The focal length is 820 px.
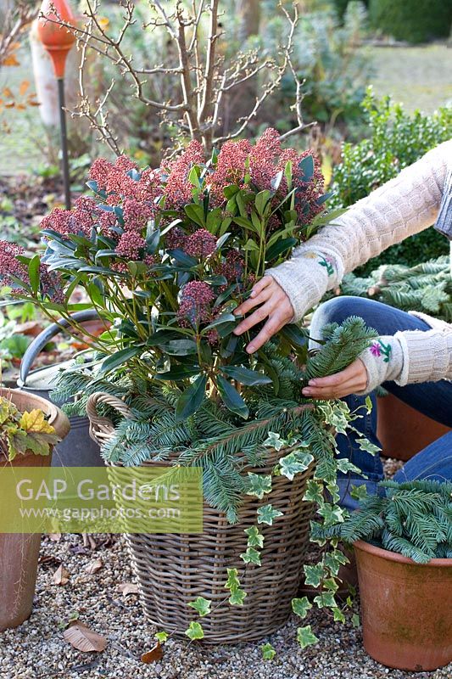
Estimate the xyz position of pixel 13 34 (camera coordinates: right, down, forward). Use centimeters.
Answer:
(-122, -176, 472)

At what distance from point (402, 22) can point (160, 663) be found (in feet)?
42.8

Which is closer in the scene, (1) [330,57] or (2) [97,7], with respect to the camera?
(2) [97,7]

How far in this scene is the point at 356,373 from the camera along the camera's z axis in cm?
190

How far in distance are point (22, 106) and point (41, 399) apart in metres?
2.93

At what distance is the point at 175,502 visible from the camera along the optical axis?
1818 mm

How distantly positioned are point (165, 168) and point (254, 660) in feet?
3.97

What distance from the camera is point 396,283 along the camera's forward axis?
2850 millimetres

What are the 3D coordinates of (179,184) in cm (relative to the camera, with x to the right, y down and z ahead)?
(-10, -33, 176)

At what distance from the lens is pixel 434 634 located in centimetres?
189

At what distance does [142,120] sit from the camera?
5.89 meters

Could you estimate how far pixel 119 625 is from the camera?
2.09 meters

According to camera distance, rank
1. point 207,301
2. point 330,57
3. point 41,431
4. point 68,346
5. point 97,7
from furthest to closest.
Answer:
point 330,57 → point 68,346 → point 97,7 → point 41,431 → point 207,301

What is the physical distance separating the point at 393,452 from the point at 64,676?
140 cm

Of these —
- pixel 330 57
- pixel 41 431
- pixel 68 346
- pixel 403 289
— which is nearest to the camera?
pixel 41 431

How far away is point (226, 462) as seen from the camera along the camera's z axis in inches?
70.3

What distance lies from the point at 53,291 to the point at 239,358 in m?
0.45

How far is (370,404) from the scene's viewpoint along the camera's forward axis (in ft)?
6.62

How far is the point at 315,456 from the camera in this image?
6.12 ft

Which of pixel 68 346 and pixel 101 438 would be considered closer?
pixel 101 438

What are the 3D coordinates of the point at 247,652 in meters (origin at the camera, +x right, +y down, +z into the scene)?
(0.05, 0.76, 2.00)

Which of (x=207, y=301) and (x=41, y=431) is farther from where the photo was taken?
(x=41, y=431)

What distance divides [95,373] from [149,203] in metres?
0.54
